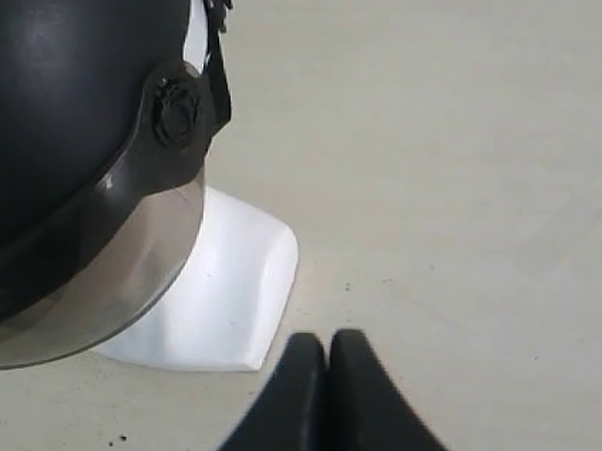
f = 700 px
Estimate depth: the point at column 41, row 325. Answer in centimeters.
32.6 cm or so.
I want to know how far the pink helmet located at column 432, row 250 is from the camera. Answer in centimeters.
I'd need a view that shows the pink helmet, and this one doesn't.
What's the depth to the point at column 483, row 436? Answer in centimeters.
The depth is 47.6 cm.
Locate a helmet and estimate the distance from the camera (centimeters).
column 12, row 67, 27.7 cm
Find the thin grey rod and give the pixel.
I can't tell, because I don't see any thin grey rod.
